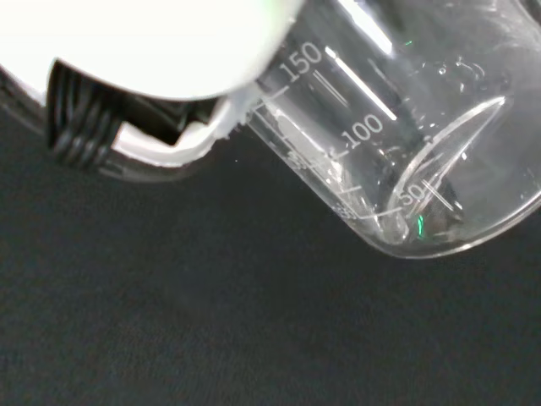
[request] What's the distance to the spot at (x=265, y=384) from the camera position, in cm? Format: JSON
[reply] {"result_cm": 24.6}
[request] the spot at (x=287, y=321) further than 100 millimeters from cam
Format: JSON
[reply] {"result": true}
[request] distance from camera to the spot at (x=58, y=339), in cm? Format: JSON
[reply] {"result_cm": 23.8}
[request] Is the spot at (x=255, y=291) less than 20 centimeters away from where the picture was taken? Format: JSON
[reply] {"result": false}
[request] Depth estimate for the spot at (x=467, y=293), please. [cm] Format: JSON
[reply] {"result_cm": 25.9}
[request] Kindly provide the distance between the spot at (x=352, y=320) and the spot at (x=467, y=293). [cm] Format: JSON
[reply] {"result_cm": 6.0}
